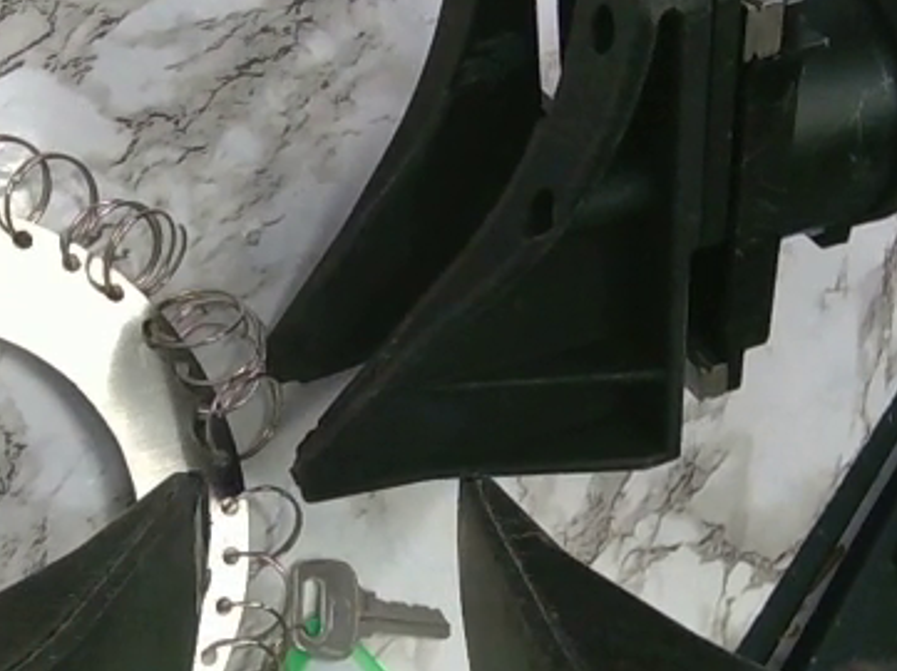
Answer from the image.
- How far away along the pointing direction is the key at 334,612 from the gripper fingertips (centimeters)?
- About 3.1 cm, forward only.
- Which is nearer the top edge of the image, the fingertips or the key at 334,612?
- The fingertips are closer to the top edge than the key at 334,612.
